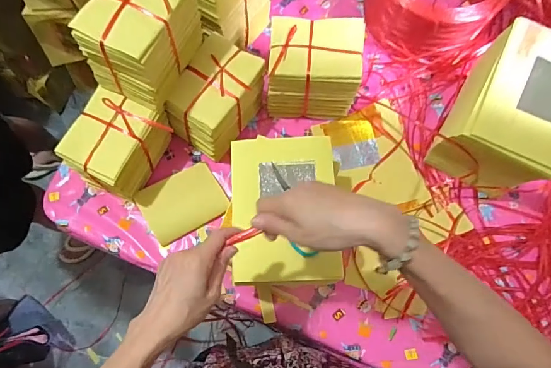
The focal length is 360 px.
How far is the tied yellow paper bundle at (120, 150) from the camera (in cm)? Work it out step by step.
Edge pixels: (137, 103), (91, 183)
Actual size ≈ 17.0 cm
Size in the image = √((137 - 91)² + (183 - 103)²) = 92 px
Depth = focal length × actual size / size in the image = 360 × 17.0 / 92 = 66.5 cm
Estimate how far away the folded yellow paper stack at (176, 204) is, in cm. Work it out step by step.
Edge pixels: (147, 226), (221, 185)
Actual size ≈ 16.6 cm
Size in the image = √((221 - 147)² + (226 - 185)²) = 85 px
Depth = focal length × actual size / size in the image = 360 × 16.6 / 85 = 70.3 cm
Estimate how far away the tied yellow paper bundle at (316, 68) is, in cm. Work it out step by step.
Edge pixels: (315, 19), (315, 119)
Actual size ≈ 19.5 cm
Size in the image = 119 - 19 = 100 px
Depth = focal length × actual size / size in the image = 360 × 19.5 / 100 = 70.2 cm
